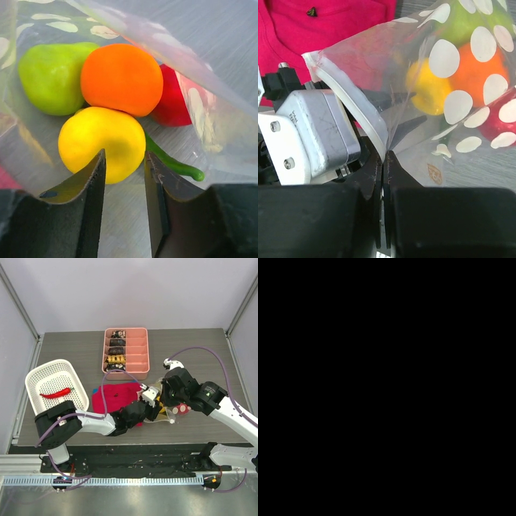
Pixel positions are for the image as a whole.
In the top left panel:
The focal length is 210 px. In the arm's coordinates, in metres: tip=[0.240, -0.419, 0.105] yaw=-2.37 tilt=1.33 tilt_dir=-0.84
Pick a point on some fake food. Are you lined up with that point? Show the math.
Fake food: pixel (121, 78)
Where the gripper would land, going straight down: (121, 167)
Gap right in the image ~ -0.006 m
Gap up in the image ~ 0.069 m
Image right, in the arm's axes = (cos(yaw), sin(yaw)) = (cos(-2.37), sin(-2.37)) = (-0.717, -0.697)
Image up, in the arm's axes = (-sin(yaw), cos(yaw)) = (0.697, -0.717)
Move = gap right * image right + gap up * image up = -0.006 * (-0.717, -0.697) + 0.069 * (0.697, -0.717) = (0.052, -0.045) m
Target = tip + move = (0.240, -0.419) + (0.052, -0.045) = (0.292, -0.464) m
Distance to move = sqrt(0.052**2 + (-0.045)**2) = 0.069 m
Lined up (within 0.02 m)? 0.069 >= 0.02, so no
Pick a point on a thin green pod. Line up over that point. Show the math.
Thin green pod: pixel (175, 164)
Where the gripper would land, going straight down: (121, 167)
Gap right in the image ~ 0.061 m
Gap up in the image ~ 0.016 m
Image right, in the arm's axes = (cos(yaw), sin(yaw)) = (cos(-2.37), sin(-2.37)) = (-0.717, -0.697)
Image up, in the arm's axes = (-sin(yaw), cos(yaw)) = (0.697, -0.717)
Move = gap right * image right + gap up * image up = 0.061 * (-0.717, -0.697) + 0.016 * (0.697, -0.717) = (-0.033, -0.054) m
Target = tip + move = (0.240, -0.419) + (-0.033, -0.054) = (0.207, -0.473) m
Distance to move = sqrt((-0.033)**2 + (-0.054)**2) = 0.063 m
Lined up to begin with (within 0.02 m)? 0.063 >= 0.02, so no
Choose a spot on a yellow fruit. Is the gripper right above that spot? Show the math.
Yellow fruit: pixel (98, 142)
Where the gripper would land, going straight down: (121, 167)
Gap right in the image ~ -0.020 m
Gap up in the image ~ 0.017 m
Image right, in the arm's axes = (cos(yaw), sin(yaw)) = (cos(-2.37), sin(-2.37)) = (-0.717, -0.697)
Image up, in the arm's axes = (-sin(yaw), cos(yaw)) = (0.697, -0.717)
Move = gap right * image right + gap up * image up = -0.020 * (-0.717, -0.697) + 0.017 * (0.697, -0.717) = (0.026, 0.002) m
Target = tip + move = (0.240, -0.419) + (0.026, 0.002) = (0.266, -0.417) m
Distance to move = sqrt(0.026**2 + 0.002**2) = 0.026 m
Lined up (within 0.02 m)? 0.026 >= 0.02, so no
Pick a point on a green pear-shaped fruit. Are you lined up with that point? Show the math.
Green pear-shaped fruit: pixel (51, 75)
Where the gripper would land, going straight down: (121, 167)
Gap right in the image ~ -0.069 m
Gap up in the image ~ 0.084 m
Image right, in the arm's axes = (cos(yaw), sin(yaw)) = (cos(-2.37), sin(-2.37)) = (-0.717, -0.697)
Image up, in the arm's axes = (-sin(yaw), cos(yaw)) = (0.697, -0.717)
Move = gap right * image right + gap up * image up = -0.069 * (-0.717, -0.697) + 0.084 * (0.697, -0.717) = (0.108, -0.012) m
Target = tip + move = (0.240, -0.419) + (0.108, -0.012) = (0.348, -0.431) m
Distance to move = sqrt(0.108**2 + (-0.012)**2) = 0.109 m
Lined up (within 0.02 m)? 0.109 >= 0.02, so no
